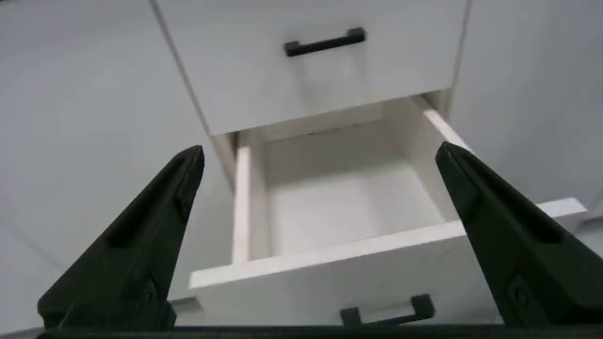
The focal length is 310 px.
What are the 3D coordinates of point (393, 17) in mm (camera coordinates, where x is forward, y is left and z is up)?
(394, -118, 202)

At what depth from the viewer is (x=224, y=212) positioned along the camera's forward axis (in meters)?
0.564

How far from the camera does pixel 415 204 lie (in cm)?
53.6

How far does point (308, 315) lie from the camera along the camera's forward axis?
0.348 meters

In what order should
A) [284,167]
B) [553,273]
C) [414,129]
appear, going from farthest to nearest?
[284,167] > [414,129] > [553,273]

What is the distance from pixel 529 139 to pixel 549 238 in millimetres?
594

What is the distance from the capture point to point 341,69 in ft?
1.400

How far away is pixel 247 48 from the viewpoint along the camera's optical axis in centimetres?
39.3

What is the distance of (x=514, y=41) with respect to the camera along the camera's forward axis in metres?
0.434

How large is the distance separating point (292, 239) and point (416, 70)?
1.065ft

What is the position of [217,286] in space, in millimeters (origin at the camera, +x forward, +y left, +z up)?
(293, 79, -105)

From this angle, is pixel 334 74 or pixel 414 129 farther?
pixel 414 129

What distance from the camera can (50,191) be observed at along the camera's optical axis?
0.493 metres

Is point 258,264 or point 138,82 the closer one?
point 258,264

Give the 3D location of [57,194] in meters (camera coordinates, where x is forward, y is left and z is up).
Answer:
(0.498, 0.393, -0.030)

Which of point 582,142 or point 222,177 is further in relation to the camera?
point 582,142

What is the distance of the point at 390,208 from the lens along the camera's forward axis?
53.7 centimetres

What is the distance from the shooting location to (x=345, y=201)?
0.562 metres

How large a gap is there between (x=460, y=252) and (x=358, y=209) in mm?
246

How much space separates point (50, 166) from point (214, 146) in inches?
9.64

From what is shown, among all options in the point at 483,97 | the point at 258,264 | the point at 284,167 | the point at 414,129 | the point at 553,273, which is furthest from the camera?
the point at 284,167

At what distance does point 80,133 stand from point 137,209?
0.443 meters

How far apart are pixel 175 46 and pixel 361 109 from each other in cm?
42.6
